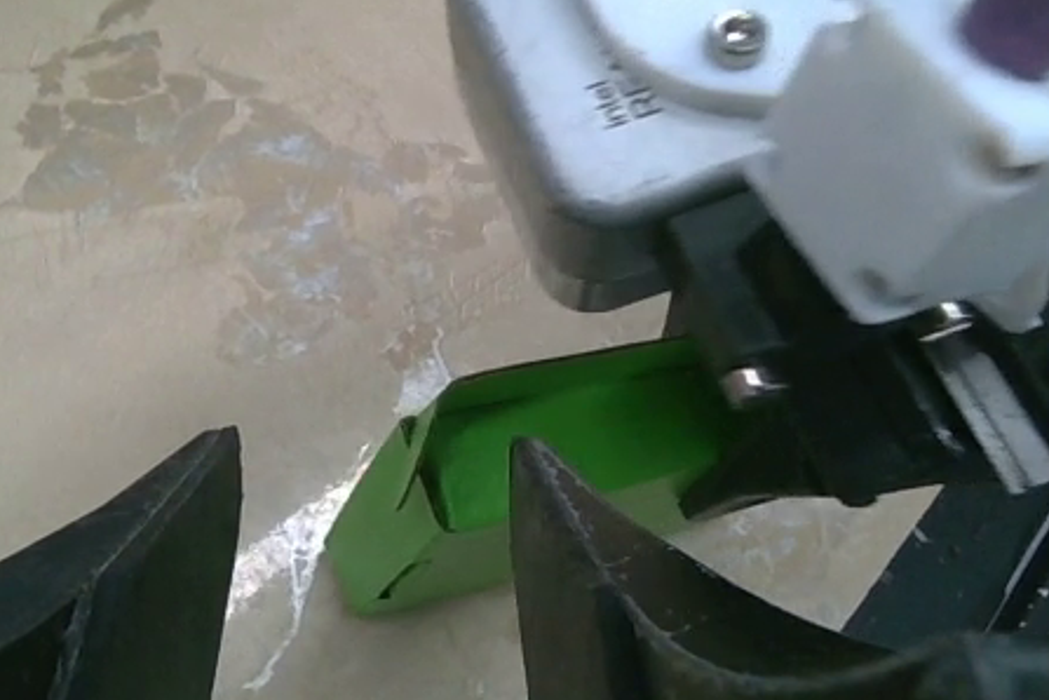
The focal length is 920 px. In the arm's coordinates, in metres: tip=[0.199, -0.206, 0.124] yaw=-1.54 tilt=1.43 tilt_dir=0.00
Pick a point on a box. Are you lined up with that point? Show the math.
Box: at (470, 496)
Where the gripper would land if lowered straight down: (372, 454)
Error right in the image ≈ 0.024 m
Error up in the image ≈ 0.006 m (measured in the arm's xy plane; from this camera angle, the point appears below the landing spot)
Image right, in the arm's axes = (cos(yaw), sin(yaw)) = (cos(-1.54), sin(-1.54)) = (0.031, -1.000)
Image up, in the arm's axes = (-sin(yaw), cos(yaw)) = (1.000, 0.031)
Move = error right × image right + error up × image up = 0.024 × (0.031, -1.000) + 0.006 × (1.000, 0.031) = (0.007, -0.024) m
Target = tip + move = (0.199, -0.206) + (0.007, -0.024) = (0.206, -0.230) m
Length of the move = √(0.007² + (-0.024)²) = 0.025 m
Lined up (within 0.02 m)? 0.025 ≥ 0.02, so no
